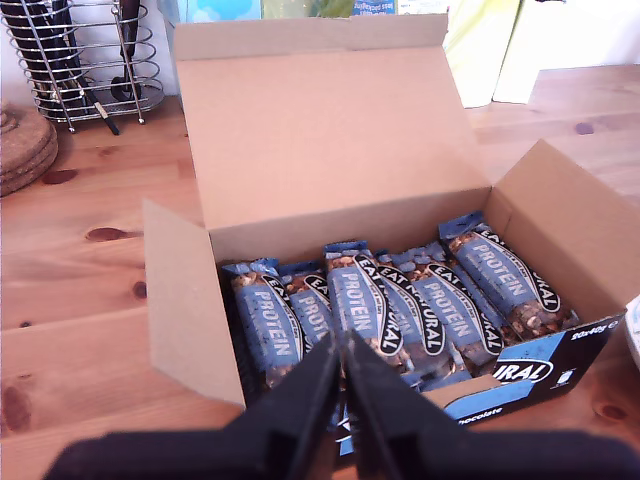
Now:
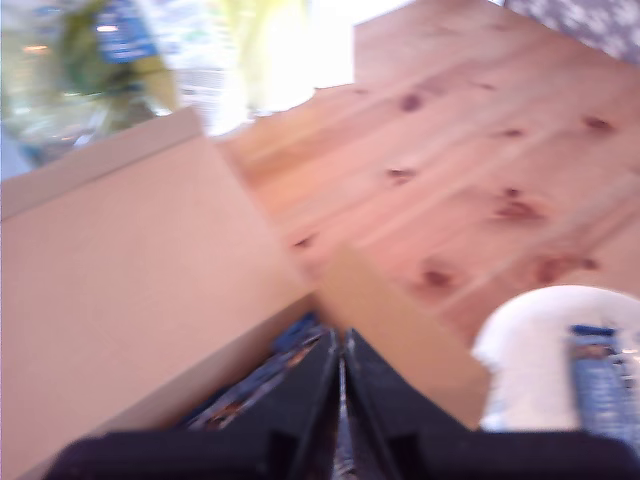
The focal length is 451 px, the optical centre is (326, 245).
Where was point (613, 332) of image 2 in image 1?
out of view
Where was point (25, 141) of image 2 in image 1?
hidden
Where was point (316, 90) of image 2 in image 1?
[492, 101]
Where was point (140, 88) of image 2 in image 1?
hidden
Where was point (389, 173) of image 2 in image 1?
hidden
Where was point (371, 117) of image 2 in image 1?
[543, 129]
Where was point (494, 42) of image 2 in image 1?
out of view
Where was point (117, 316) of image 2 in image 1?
[343, 142]
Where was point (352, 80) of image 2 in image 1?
[528, 102]
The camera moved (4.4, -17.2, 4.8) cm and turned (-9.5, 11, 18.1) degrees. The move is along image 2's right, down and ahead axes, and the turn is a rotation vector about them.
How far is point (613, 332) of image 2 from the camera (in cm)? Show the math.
Match in image 1: out of view, so can't triangulate
Estimated depth ≈ 36.6 cm
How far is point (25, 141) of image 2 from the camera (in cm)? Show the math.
Match in image 1: hidden, so can't triangulate
Estimated depth ≈ 48.8 cm
